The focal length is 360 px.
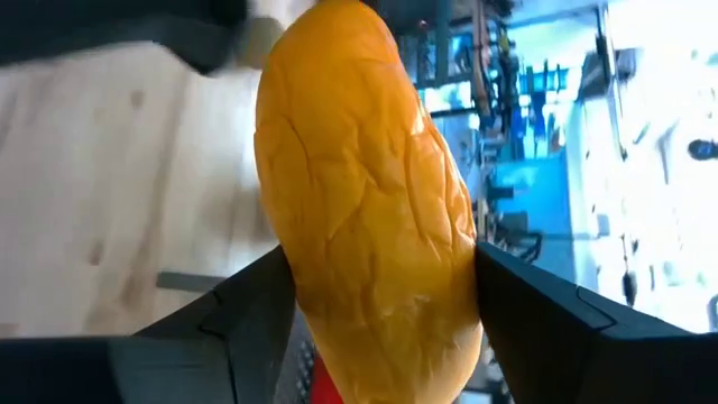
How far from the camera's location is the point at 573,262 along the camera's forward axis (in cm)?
366.6

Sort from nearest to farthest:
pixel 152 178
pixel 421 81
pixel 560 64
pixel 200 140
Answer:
pixel 152 178
pixel 200 140
pixel 421 81
pixel 560 64

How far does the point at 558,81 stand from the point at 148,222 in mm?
4383

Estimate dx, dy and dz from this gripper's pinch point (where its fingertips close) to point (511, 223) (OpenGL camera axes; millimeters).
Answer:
(1675, -241, -3892)

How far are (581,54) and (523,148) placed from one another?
109.2cm

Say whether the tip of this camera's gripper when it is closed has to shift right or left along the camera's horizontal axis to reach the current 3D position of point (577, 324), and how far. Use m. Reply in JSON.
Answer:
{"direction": "right", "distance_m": 0.027}

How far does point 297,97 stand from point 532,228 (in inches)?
167.43

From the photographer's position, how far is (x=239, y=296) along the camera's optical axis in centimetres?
7.2

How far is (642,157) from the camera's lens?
1.945 meters

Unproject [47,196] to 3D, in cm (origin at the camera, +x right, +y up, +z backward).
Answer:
(-23.1, 0.2, -27.1)

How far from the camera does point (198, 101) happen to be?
0.403m

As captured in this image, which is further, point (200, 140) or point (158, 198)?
point (200, 140)

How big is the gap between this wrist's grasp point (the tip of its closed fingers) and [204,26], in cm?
11.8

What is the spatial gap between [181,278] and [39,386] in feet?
1.225

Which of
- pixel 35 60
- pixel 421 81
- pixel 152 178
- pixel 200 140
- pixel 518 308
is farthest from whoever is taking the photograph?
pixel 421 81

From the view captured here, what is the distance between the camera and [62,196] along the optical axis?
0.918ft

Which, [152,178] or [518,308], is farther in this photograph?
[152,178]

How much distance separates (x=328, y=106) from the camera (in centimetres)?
8.6

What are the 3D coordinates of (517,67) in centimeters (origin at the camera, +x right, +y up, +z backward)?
(175.3, 144.3, -397.1)

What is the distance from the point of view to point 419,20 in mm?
3495

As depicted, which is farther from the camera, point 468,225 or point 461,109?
point 461,109

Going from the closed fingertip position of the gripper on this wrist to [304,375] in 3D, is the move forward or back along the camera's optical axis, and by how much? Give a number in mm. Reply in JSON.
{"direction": "forward", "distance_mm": 219}

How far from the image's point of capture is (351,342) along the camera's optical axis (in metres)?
0.090

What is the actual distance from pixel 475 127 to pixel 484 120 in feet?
0.404

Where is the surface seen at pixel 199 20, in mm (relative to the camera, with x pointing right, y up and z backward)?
(-62, 70, -143)

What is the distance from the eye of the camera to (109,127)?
31.4cm

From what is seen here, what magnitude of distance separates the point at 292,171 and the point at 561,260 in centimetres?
424.6
